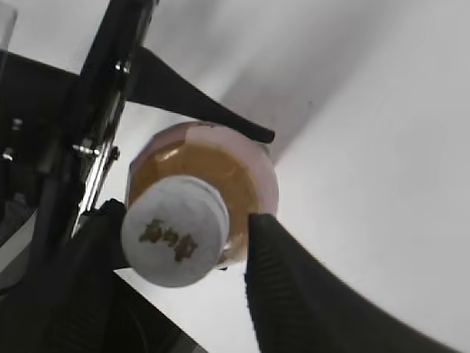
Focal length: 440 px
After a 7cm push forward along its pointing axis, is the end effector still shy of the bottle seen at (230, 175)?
No
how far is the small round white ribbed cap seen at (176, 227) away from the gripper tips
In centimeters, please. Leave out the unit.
0.7
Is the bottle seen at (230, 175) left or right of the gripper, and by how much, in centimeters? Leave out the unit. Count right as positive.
1.9
